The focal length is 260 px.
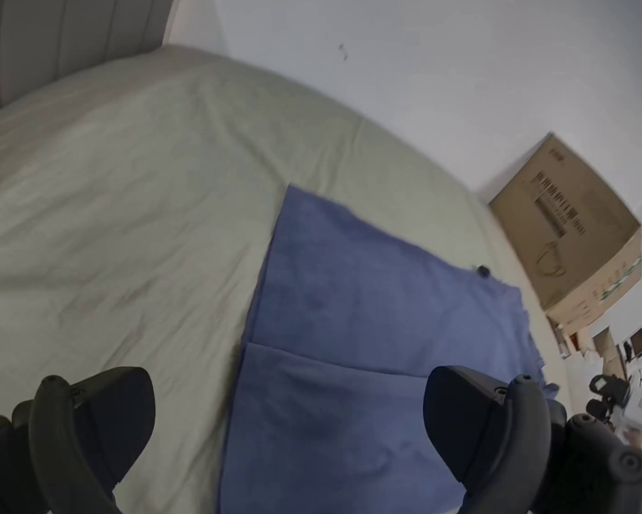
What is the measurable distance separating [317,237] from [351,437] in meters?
0.205

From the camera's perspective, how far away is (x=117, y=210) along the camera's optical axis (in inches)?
7.16

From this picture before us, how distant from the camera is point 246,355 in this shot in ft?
0.578

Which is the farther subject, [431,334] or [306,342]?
[431,334]

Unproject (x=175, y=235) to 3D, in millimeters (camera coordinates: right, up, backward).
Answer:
(-127, 19, -202)

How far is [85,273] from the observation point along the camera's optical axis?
140mm

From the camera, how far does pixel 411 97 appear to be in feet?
2.561

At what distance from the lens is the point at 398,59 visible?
68.3cm

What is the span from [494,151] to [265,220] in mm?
1106

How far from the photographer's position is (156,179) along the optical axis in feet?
0.736

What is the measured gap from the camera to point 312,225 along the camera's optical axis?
29.9 centimetres

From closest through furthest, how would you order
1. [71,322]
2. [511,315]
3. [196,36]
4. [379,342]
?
[71,322] → [379,342] → [511,315] → [196,36]

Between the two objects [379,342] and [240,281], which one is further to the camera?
[379,342]

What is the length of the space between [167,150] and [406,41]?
83.4 cm

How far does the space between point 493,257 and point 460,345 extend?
0.428 m

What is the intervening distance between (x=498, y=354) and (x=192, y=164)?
53.3cm

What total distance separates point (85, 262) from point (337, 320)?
224mm

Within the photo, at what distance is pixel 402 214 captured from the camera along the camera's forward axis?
44.6 centimetres

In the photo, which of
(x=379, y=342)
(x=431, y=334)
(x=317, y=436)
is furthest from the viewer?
(x=431, y=334)

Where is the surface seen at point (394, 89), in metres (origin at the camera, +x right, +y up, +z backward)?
(0.273, 0.577, -0.763)

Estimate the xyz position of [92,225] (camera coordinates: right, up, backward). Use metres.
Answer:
(-0.193, 0.026, -0.161)

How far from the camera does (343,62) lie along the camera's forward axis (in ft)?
2.303
